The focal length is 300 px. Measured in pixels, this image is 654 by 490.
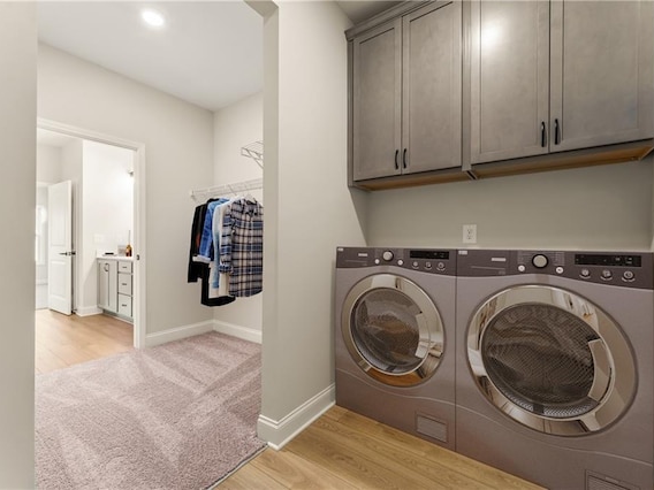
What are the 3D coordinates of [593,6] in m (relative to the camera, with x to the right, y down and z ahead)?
(1.18, -1.05, 1.31)

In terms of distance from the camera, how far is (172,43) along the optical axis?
2397 millimetres

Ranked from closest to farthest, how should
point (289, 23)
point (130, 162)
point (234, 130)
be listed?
1. point (289, 23)
2. point (234, 130)
3. point (130, 162)

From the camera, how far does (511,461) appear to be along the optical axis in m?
1.31

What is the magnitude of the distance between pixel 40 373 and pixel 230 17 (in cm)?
307

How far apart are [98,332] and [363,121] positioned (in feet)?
12.1

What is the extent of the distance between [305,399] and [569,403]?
123cm

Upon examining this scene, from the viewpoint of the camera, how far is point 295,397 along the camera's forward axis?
64.2 inches

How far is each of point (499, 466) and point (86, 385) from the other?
263 cm

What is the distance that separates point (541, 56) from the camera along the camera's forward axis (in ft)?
4.69

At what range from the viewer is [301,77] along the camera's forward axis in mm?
1652

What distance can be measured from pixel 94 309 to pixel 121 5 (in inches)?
156

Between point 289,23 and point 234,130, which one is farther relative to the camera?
point 234,130

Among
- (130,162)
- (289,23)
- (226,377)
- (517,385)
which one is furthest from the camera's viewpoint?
(130,162)

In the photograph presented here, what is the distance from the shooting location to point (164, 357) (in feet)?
8.88

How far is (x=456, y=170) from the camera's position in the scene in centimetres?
169

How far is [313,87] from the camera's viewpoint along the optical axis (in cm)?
175

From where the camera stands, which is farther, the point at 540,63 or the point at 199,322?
the point at 199,322

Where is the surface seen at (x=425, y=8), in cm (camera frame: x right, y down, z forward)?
(57, -137, 173)

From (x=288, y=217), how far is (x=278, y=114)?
20.6 inches

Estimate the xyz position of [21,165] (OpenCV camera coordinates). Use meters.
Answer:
(-0.66, -0.17, 0.65)

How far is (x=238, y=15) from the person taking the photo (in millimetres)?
2126
